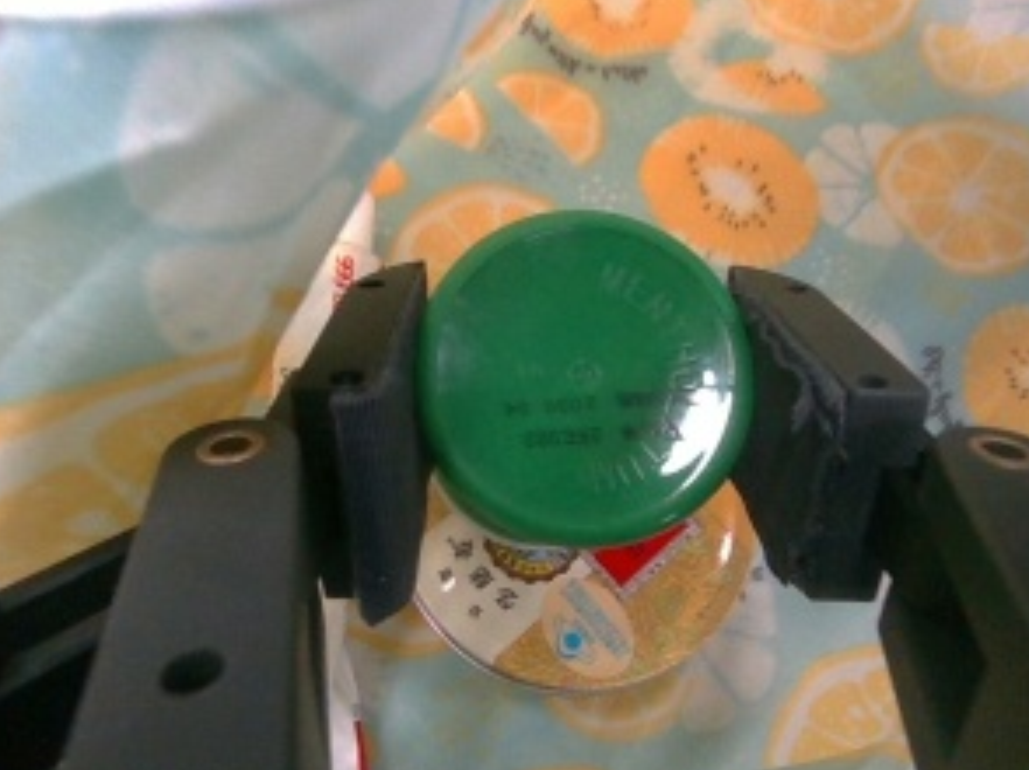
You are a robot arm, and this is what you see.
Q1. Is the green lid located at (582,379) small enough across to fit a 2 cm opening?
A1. No

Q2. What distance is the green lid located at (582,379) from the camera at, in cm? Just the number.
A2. 9.7

